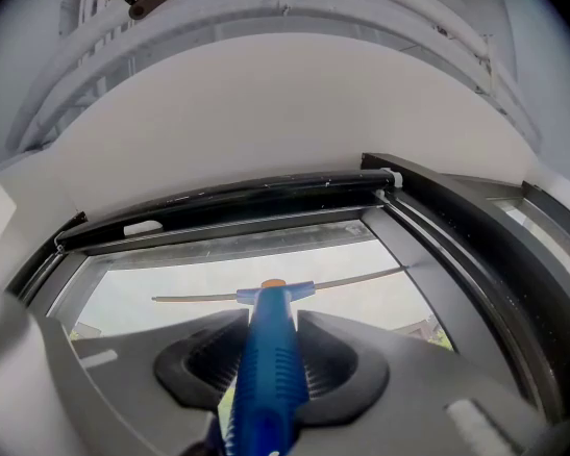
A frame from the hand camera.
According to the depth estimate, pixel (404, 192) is 217 mm from the camera.
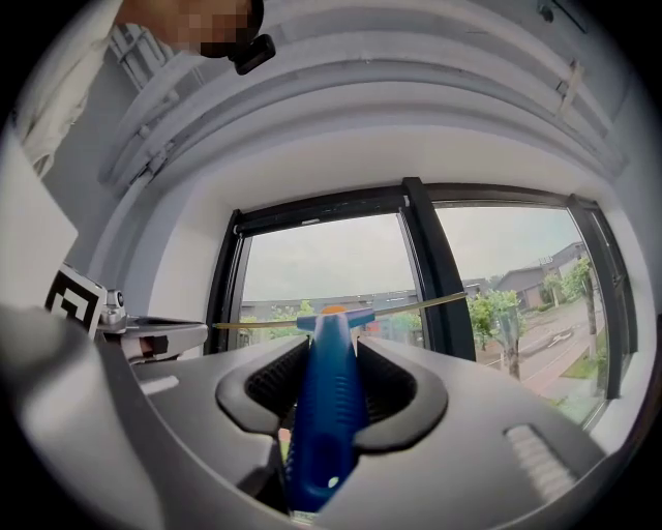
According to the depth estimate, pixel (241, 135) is 557 mm from the camera.
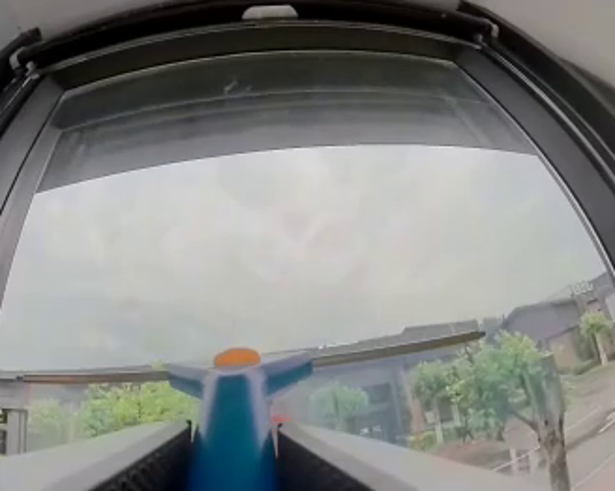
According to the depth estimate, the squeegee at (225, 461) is 74 mm from the camera.
